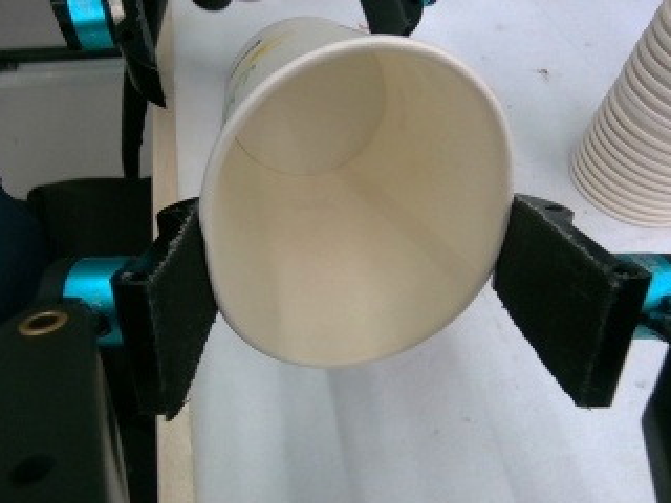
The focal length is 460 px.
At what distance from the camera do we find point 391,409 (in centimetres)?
19.1

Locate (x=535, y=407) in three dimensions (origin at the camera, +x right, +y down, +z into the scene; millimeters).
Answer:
(84, 66, 194)

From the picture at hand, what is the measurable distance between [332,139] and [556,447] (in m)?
0.151

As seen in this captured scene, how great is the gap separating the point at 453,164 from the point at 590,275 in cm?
4.1

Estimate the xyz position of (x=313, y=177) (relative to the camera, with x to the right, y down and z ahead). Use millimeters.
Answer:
(-8, -25, 155)

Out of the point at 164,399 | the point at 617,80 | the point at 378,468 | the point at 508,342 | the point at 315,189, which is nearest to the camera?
the point at 164,399

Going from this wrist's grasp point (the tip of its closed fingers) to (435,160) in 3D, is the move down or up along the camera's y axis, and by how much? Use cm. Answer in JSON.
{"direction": "up", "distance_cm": 2.9}

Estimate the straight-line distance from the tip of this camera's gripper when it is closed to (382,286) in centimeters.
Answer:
0.8

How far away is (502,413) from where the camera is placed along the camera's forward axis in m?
0.192

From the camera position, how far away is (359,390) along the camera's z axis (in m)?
0.195

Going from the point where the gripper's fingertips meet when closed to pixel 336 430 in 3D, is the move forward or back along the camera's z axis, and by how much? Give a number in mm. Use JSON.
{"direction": "forward", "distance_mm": 72}

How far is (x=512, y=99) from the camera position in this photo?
1.019ft

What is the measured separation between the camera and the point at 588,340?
0.250 feet

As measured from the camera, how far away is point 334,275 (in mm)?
119

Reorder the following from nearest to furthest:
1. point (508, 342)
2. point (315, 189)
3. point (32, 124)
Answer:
point (315, 189) → point (508, 342) → point (32, 124)

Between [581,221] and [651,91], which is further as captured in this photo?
[581,221]

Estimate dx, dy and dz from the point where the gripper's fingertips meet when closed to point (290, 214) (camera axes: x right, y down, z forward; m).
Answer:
(-0.019, -0.017, 0.022)

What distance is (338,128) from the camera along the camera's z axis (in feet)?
0.480

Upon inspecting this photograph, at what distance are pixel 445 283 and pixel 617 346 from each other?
0.040 metres

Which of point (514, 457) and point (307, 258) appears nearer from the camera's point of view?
point (307, 258)

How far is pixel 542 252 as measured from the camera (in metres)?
0.086

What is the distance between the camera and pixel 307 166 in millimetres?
156

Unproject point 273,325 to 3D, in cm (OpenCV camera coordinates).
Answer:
(-1.4, 1.6, 10.0)

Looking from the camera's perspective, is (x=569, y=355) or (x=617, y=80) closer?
(x=569, y=355)

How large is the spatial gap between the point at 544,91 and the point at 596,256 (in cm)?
28.5

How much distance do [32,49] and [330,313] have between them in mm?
1598

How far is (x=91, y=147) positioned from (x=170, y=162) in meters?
1.030
